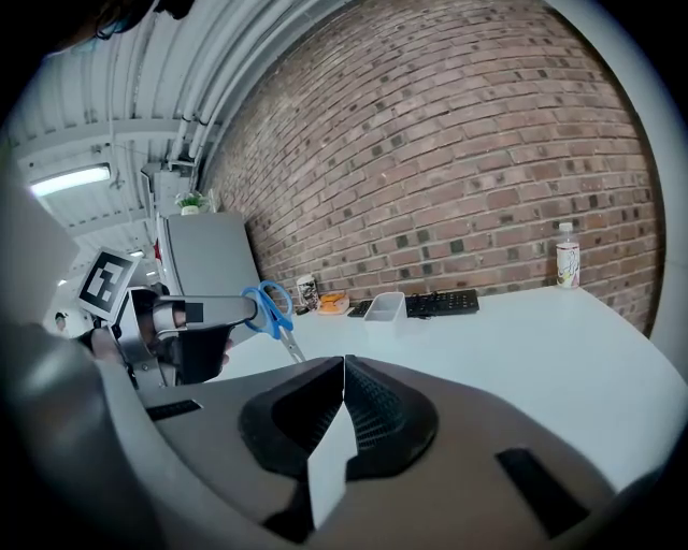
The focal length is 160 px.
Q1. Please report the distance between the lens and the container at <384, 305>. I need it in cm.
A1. 48.9 cm

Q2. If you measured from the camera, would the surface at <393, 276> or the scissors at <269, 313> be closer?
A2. The scissors at <269, 313>

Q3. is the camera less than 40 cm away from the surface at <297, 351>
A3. Yes

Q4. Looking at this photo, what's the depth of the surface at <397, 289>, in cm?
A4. 61.2 cm

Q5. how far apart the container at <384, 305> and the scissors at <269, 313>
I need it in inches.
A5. 14.6 in

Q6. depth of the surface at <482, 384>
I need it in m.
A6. 0.187 m

